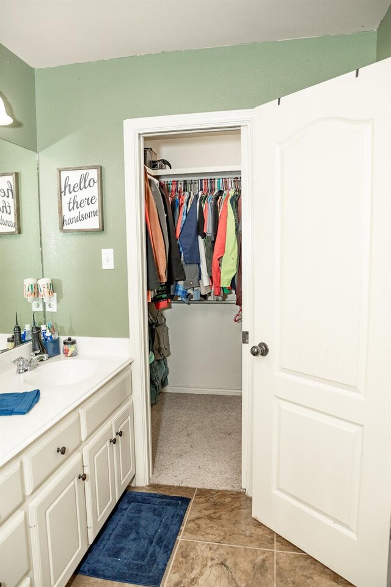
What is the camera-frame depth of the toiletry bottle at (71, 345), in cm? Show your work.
Edge pixels: (69, 336), (69, 357)
Physical size across the line of sight ≈ 12.0 cm
Size in the image = 357 - 336 = 21 px
Focal length ≈ 380 px
Distance = focal length * physical size / size in the image = 380 * 12.0 / 21 = 217.1 cm
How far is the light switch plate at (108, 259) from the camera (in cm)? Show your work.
Edge pixels: (107, 248), (108, 269)
Physical size across the line of sight ≈ 12.2 cm
Size in the image = sqrt((108 - 107)^2 + (269 - 248)^2) = 21 px
Distance = focal length * physical size / size in the image = 380 * 12.2 / 21 = 220.8 cm
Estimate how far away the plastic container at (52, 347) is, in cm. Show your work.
Edge pixels: (50, 339), (53, 357)
Physical size across the line of sight ≈ 10.7 cm
Size in the image = sqrt((53 - 50)^2 + (357 - 339)^2) = 18 px
Distance = focal length * physical size / size in the image = 380 * 10.7 / 18 = 225.9 cm
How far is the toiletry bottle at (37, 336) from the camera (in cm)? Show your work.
Edge pixels: (34, 312), (38, 354)
Physical size across the line of sight ≈ 24.0 cm
Size in the image = sqrt((38 - 34)^2 + (354 - 312)^2) = 42 px
Distance = focal length * physical size / size in the image = 380 * 24.0 / 42 = 217.1 cm
